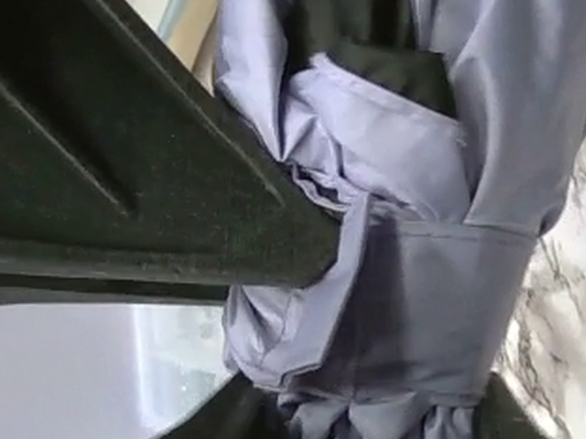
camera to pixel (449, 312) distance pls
around 11.1 centimetres

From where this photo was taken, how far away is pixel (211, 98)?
around 13.1 centimetres

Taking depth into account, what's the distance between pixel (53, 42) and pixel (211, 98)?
around 2.8 centimetres

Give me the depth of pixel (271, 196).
around 12.5 centimetres

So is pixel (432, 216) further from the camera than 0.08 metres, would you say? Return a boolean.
true

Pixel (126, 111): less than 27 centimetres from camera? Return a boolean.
true

